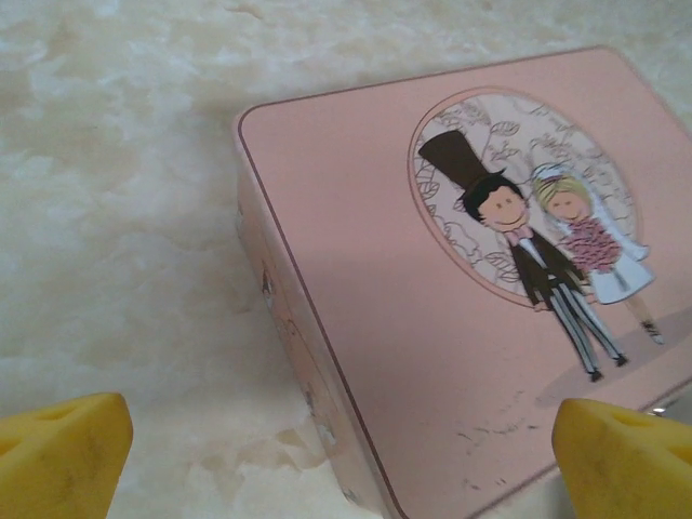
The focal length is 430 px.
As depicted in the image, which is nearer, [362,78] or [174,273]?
[174,273]

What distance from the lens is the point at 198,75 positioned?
0.957 feet

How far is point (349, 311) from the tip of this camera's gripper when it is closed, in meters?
0.061

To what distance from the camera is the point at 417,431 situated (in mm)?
140

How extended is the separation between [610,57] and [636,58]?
22.2cm

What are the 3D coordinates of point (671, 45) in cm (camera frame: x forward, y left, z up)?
(43.3, -34.2, 22.3)

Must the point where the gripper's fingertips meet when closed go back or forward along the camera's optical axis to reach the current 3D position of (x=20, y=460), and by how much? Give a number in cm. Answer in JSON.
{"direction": "back", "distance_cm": 2.9}

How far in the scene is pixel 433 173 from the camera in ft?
0.609

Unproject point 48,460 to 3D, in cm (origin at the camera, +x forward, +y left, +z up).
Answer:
(7.0, 4.8, -3.3)

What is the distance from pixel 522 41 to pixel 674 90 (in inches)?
6.25

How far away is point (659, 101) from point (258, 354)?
269 millimetres

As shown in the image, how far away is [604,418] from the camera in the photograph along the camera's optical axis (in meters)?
0.079

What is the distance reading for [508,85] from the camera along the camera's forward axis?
0.724 feet

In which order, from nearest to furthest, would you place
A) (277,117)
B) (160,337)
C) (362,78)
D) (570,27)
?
(277,117)
(160,337)
(362,78)
(570,27)

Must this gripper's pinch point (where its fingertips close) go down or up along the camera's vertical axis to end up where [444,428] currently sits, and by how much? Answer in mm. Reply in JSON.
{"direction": "down", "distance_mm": 21}

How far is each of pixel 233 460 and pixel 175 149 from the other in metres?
0.183

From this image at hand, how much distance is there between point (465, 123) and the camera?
20.2 centimetres

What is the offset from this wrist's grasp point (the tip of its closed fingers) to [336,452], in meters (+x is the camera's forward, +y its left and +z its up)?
(0.087, 0.002, -0.047)

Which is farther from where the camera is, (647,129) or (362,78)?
(362,78)

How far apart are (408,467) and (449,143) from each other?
0.137 metres

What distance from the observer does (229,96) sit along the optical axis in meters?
0.289

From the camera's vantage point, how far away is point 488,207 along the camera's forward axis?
0.606 feet

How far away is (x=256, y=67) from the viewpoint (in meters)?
0.305

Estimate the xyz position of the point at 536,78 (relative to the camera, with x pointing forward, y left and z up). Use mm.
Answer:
(228, -107, 100)

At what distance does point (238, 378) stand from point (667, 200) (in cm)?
23.4

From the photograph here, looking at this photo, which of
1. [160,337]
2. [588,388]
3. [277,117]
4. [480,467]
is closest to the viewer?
[480,467]

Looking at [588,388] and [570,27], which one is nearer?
[588,388]
